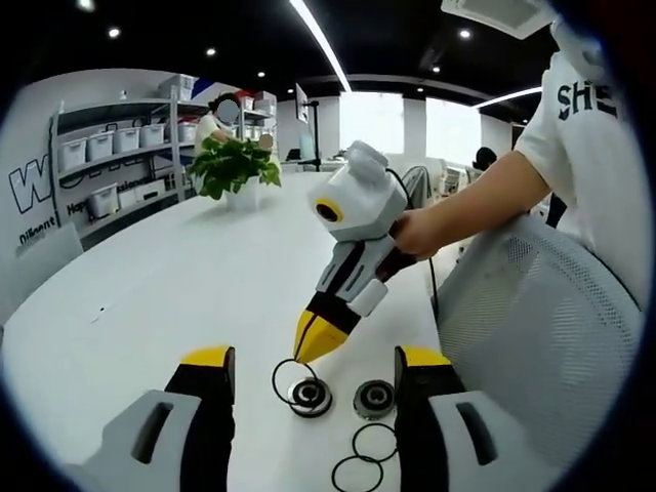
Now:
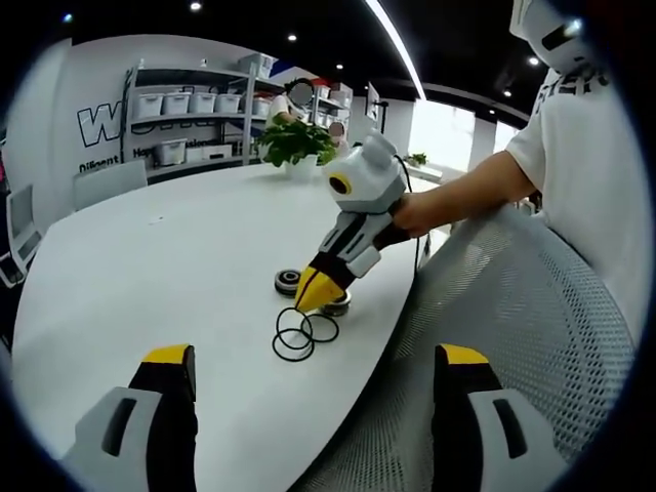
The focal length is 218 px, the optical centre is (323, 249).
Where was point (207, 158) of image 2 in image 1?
[141, 199]
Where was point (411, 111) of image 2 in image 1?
[337, 105]
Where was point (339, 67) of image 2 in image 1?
[261, 74]
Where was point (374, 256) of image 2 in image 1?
moved
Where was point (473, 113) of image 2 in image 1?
[400, 95]
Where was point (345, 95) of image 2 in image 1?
[270, 103]
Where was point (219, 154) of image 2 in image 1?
[153, 192]
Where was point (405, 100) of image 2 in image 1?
[330, 96]
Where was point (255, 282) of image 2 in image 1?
[260, 406]
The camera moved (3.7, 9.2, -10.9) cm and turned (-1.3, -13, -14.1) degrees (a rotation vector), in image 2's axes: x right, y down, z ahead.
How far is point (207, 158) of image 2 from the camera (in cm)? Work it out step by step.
Same point in image 1: (141, 199)
Lens distortion: too large to triangulate
Estimated depth ~ 217.4 cm
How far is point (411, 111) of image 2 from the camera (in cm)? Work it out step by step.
Same point in image 1: (337, 105)
Lens distortion: too large to triangulate
Estimated depth ~ 457.4 cm
